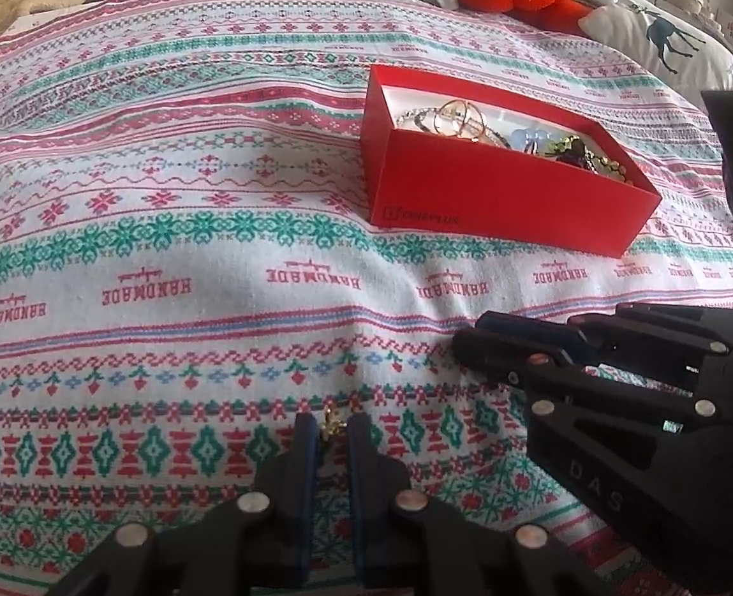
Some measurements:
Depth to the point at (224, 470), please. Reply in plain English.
Measured from the camera, the point at (224, 470) is 4.3 inches away.
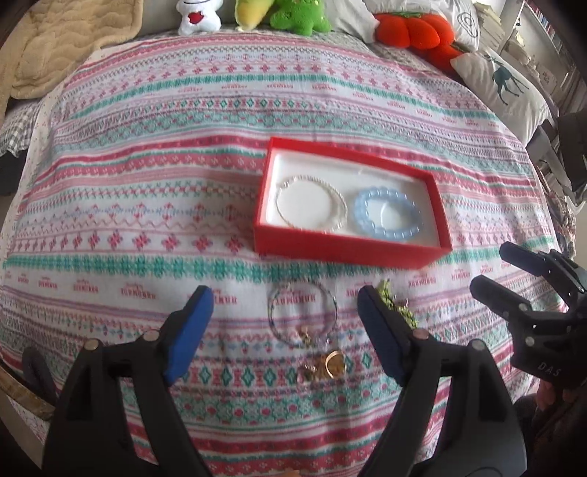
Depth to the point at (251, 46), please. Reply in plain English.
Measured from the camera, the point at (251, 46) is 11.9 inches away.
